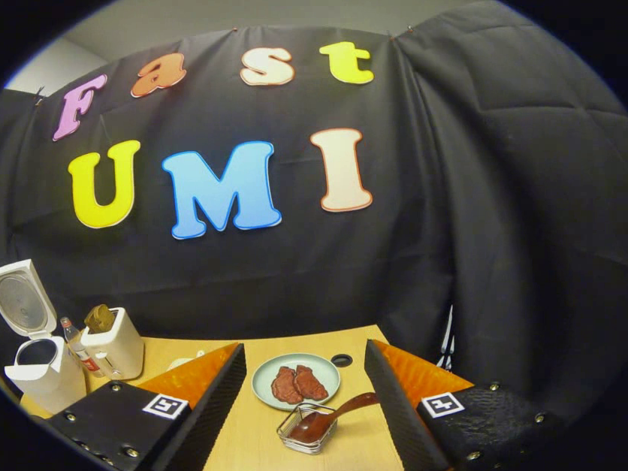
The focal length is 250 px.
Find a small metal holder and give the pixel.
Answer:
(308, 428)

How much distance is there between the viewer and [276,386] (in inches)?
17.09

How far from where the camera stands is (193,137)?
637 mm

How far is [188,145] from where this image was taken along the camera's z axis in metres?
0.637

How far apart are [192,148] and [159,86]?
357 millimetres

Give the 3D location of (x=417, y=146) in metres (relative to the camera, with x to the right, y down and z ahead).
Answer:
(0.371, -0.363, 0.757)

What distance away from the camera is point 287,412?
0.369 meters

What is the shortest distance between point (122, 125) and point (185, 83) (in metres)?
0.277

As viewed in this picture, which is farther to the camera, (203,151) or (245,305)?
(245,305)

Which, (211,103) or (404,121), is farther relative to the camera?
(404,121)

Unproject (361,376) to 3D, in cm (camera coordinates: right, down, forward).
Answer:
(11.6, 37.4, 46.8)

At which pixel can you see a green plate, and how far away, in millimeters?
(267, 366), 509 millimeters

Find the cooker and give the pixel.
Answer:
(40, 375)

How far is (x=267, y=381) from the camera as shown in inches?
18.21

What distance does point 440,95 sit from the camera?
25.32 inches

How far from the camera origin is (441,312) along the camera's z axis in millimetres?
740

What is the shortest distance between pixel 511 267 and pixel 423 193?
0.422 metres

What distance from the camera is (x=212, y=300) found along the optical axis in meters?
0.723

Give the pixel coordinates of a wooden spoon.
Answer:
(338, 411)

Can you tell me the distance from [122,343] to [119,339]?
0.015 meters

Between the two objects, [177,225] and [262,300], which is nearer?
[177,225]
